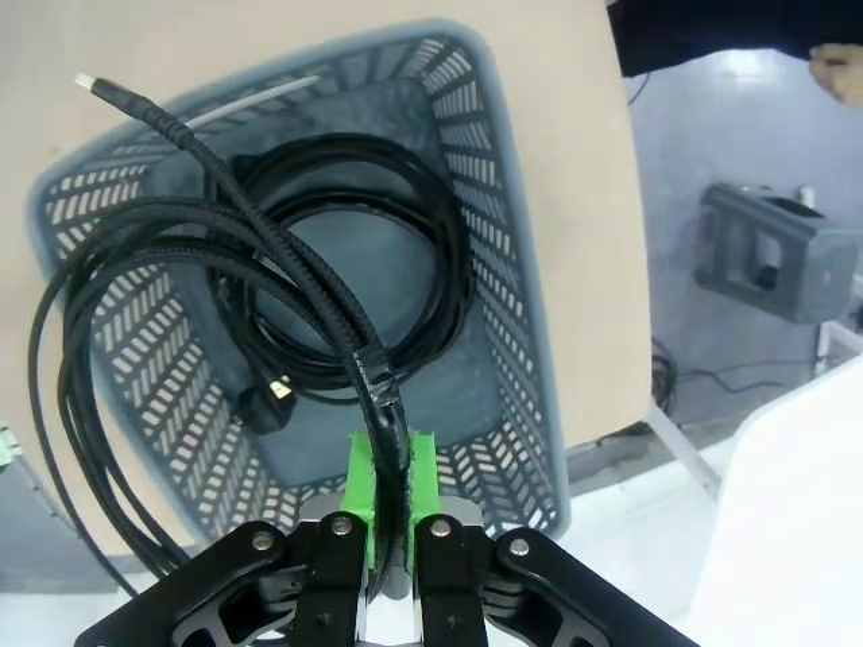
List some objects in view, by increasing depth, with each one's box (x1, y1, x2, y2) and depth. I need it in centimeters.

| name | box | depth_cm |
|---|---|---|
| gray plastic basket | [31, 20, 569, 542] | 27.7 |
| coiled black cable | [208, 133, 473, 404] | 31.5 |
| gray plastic stool | [694, 183, 859, 324] | 127.4 |

